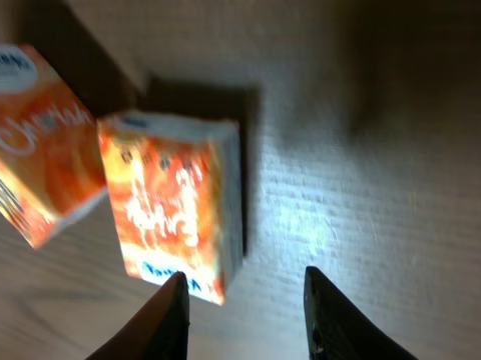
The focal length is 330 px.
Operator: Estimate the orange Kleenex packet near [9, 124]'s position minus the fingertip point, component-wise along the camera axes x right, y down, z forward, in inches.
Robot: (-3.2, -2.1, 0.8)
